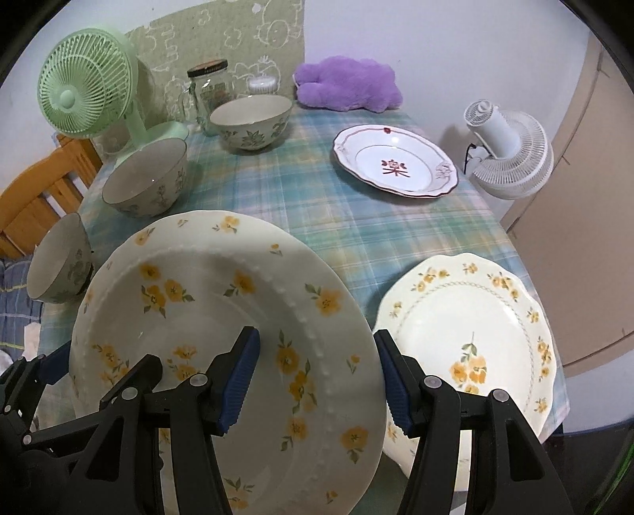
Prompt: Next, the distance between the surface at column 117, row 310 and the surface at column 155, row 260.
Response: Looks like 5 cm.

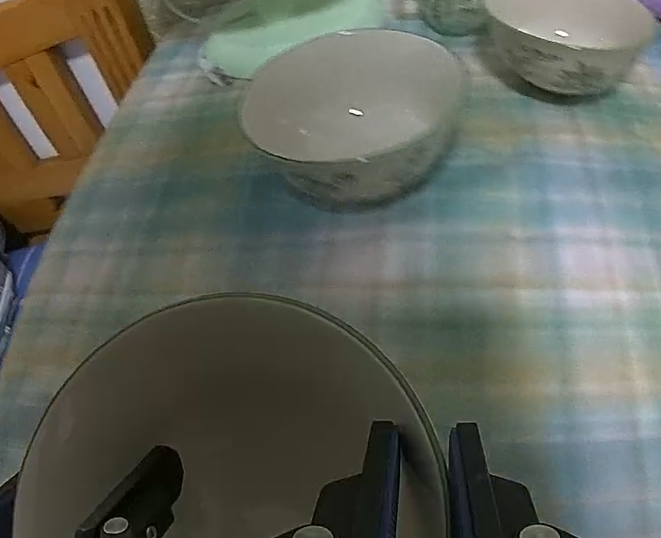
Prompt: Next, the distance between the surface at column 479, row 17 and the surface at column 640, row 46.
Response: Looks like 16 cm.

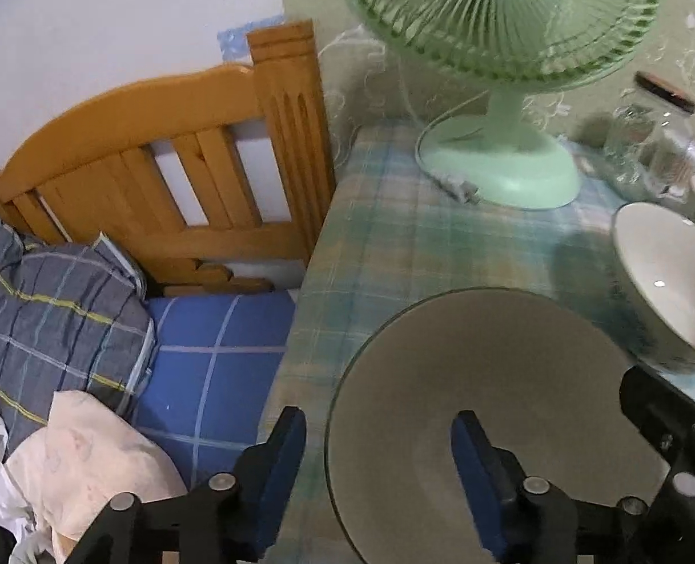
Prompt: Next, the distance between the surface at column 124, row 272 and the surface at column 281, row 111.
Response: Looks like 48 cm.

